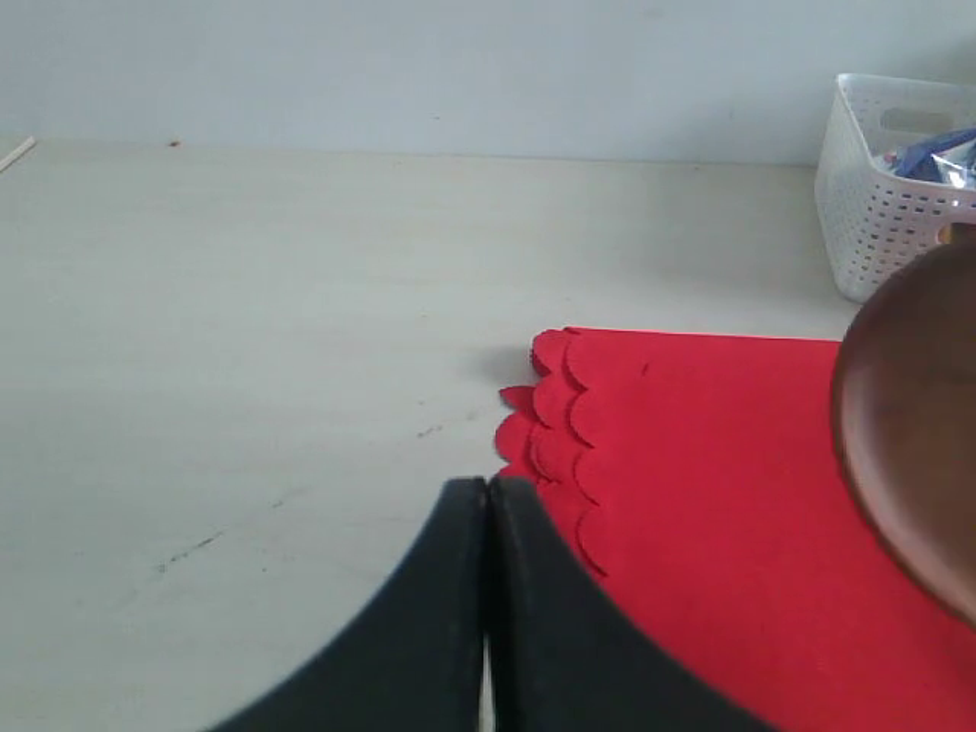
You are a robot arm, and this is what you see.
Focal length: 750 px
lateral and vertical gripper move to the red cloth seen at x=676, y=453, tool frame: Right 3.5 inches, then down 4.2 inches
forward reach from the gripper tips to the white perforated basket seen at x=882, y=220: 13.4 inches
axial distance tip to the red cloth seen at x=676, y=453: 8.4 inches
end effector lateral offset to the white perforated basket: Right 9.1 inches
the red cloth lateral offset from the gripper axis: Right 3.5 inches
